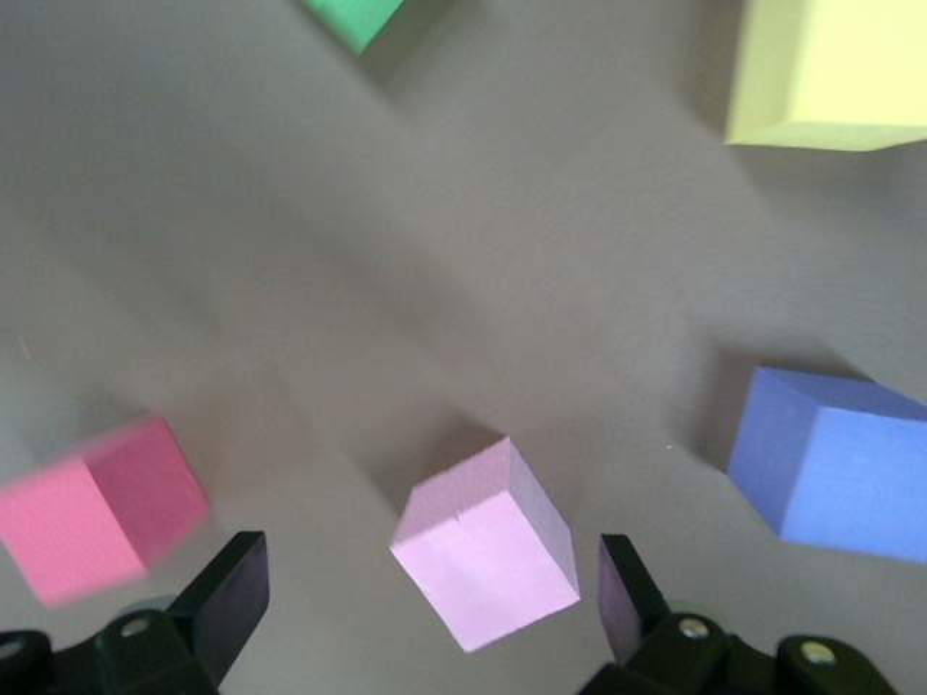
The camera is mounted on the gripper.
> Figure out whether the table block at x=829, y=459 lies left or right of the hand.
right
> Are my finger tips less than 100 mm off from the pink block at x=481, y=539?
Yes.
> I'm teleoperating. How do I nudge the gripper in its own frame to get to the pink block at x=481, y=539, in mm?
right 16, then down 20, then forward 66
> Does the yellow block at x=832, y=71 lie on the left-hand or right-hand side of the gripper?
right
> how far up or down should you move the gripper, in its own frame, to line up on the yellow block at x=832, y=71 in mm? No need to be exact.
up 155
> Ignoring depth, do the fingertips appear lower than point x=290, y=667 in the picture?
No.
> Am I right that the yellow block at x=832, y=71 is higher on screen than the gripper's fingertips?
Yes.
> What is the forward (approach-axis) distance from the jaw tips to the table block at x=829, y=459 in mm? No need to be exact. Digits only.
53
